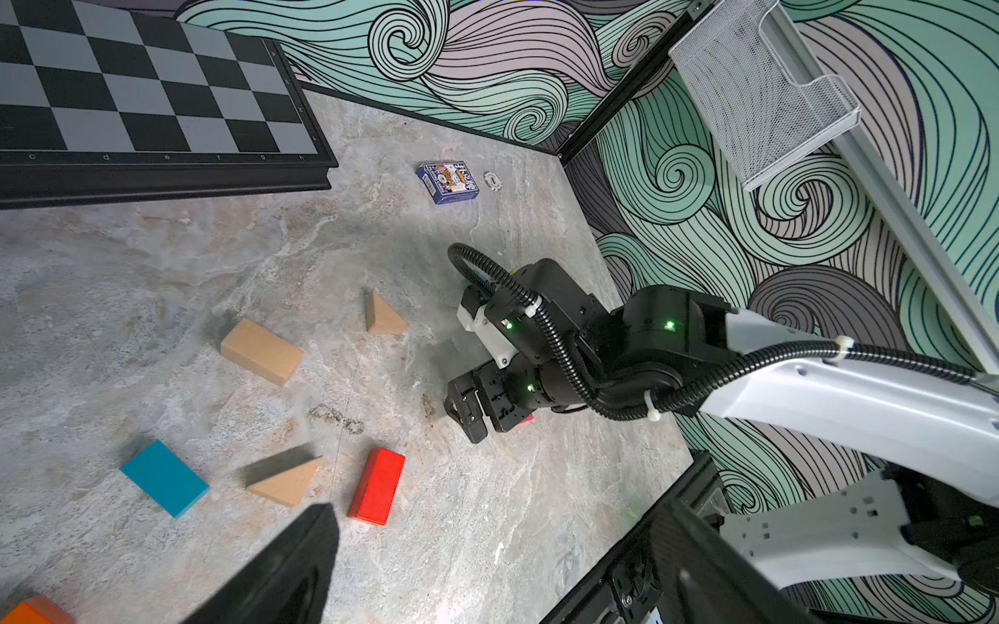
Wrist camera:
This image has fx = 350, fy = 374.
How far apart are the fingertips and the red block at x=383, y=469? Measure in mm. Around 274 mm to the red block at x=383, y=469.
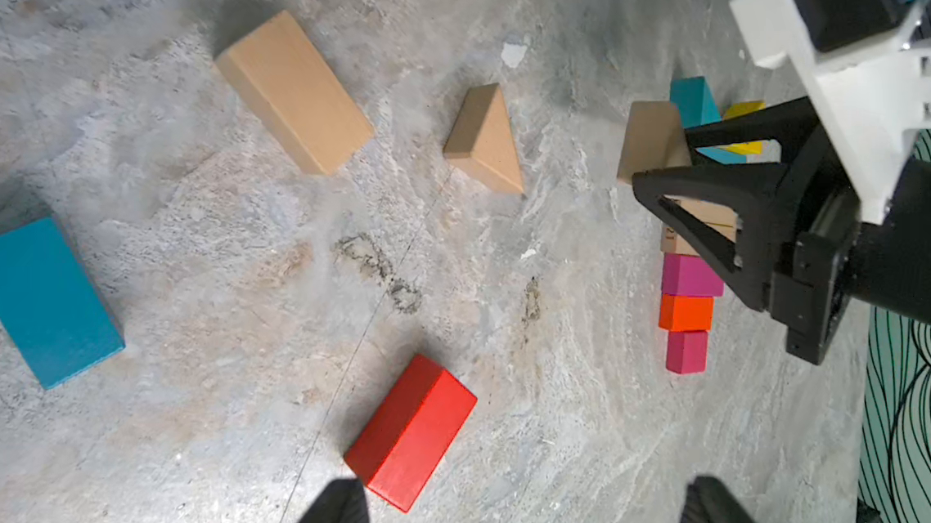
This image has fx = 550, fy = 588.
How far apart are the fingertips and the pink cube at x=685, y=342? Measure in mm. Around 342 mm to the pink cube at x=685, y=342.
